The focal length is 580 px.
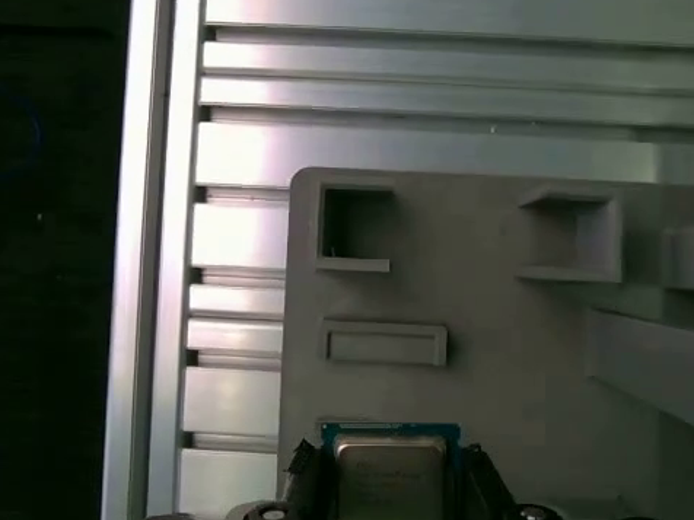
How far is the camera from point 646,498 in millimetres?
269

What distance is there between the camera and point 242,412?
11.10 inches

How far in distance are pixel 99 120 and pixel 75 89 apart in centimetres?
8.1

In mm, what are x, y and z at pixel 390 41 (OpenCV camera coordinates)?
(21, -108, 282)

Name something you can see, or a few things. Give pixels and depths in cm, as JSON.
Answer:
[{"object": "cpu", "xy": [390, 495], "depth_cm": 14.8}, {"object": "grey fixture tray", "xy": [505, 325], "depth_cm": 27.0}]

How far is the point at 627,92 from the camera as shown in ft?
0.91

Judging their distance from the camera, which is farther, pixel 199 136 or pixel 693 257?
pixel 199 136

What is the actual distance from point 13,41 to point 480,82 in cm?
120.8

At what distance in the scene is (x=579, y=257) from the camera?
265 mm

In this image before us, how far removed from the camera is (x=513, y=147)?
275mm

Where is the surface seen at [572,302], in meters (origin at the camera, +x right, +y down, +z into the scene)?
(0.106, 0.020, 0.269)

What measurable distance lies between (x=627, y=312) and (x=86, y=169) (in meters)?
1.12

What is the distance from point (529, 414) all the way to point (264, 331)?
13.2 cm

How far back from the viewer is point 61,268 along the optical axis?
3.794ft

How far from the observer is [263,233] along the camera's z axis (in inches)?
11.07

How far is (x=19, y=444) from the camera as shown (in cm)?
115.4

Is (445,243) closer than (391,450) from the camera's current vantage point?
No

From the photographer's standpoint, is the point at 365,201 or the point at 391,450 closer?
the point at 391,450
